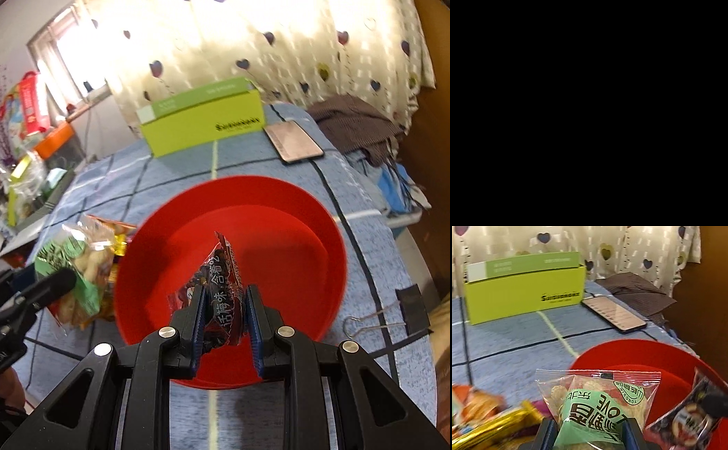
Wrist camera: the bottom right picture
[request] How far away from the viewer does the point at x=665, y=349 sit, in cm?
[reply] 31.6 centimetres
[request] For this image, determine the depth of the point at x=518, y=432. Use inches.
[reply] 7.3 inches
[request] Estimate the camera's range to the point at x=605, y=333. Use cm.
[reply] 42.3 centimetres
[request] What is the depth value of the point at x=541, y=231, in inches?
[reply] 26.9 inches
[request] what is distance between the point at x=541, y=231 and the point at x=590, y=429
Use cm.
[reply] 73.5 centimetres
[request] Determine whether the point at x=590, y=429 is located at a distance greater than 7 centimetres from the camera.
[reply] yes
